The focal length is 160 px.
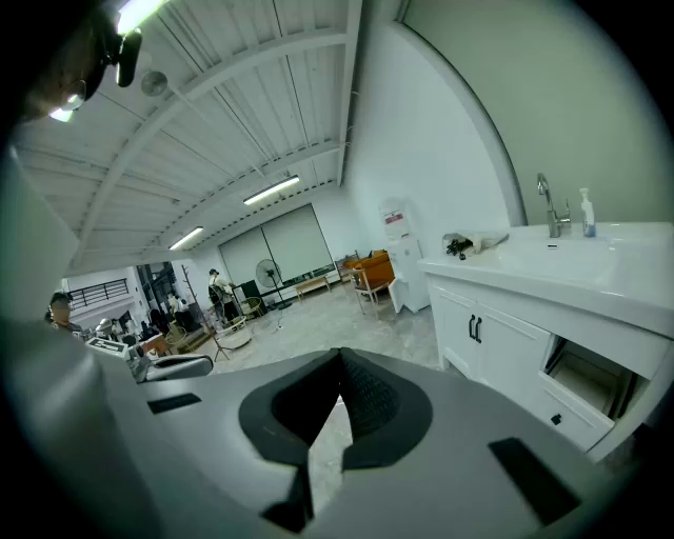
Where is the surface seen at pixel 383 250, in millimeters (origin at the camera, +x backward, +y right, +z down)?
(-2891, 843, -338)

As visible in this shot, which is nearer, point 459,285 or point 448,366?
point 459,285

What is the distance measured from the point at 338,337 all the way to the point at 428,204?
1715mm

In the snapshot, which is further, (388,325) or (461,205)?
(388,325)

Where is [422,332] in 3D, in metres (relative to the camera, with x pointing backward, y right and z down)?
(-1.343, 0.794, 0.605)

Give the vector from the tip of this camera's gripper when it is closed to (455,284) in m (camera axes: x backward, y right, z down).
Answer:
(-0.485, 0.507, 0.018)

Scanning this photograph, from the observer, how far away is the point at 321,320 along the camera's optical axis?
250.0 cm

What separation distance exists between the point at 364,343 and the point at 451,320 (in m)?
1.029

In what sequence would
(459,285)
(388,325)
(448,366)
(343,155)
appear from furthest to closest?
(343,155), (388,325), (448,366), (459,285)

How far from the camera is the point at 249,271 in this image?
4.485m

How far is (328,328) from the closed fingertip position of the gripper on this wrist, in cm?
220.3

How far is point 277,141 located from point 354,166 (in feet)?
4.936

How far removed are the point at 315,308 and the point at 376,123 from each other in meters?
3.197

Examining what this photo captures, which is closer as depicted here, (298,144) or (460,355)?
(460,355)

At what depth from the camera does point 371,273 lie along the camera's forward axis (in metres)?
2.402

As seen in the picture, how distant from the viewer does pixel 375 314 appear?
6.792 feet

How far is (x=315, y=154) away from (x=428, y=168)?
2.258m

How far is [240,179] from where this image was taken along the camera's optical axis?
2.494 m

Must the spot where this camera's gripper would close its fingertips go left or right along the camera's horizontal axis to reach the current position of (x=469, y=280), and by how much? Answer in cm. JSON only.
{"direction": "right", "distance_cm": 49.8}

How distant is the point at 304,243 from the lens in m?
4.510

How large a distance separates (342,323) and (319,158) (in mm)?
3266

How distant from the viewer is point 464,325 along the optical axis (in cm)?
58.3

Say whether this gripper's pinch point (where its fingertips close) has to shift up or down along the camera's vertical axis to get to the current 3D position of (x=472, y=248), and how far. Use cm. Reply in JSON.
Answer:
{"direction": "up", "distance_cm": 15.0}

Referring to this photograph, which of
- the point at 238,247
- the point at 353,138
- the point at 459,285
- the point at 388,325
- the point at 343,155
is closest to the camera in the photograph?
the point at 459,285

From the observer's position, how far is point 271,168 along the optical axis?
2.509 m

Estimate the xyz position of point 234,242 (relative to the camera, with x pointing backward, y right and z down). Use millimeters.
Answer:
(-4359, -3207, -785)

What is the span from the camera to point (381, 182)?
6.534ft
